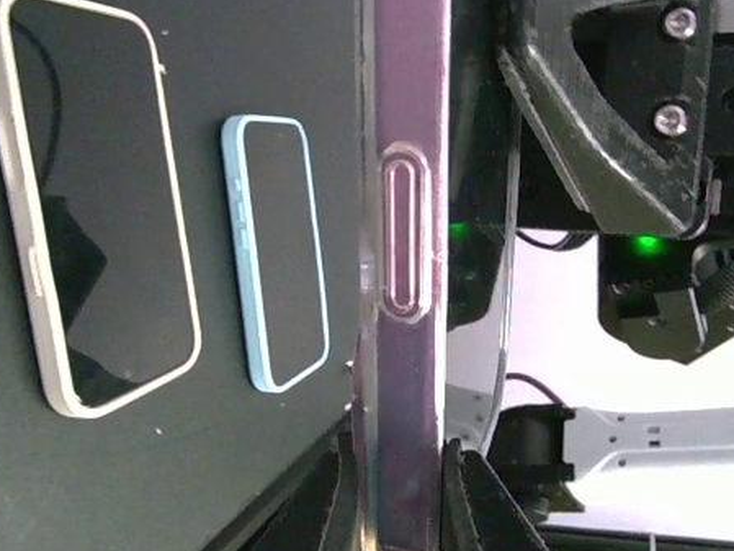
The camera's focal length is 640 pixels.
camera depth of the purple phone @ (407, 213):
0.076 meters
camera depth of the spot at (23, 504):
0.222 meters
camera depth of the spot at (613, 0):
0.114 meters
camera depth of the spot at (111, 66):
0.251 meters
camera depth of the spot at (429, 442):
0.084 meters
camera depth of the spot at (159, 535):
0.283 meters
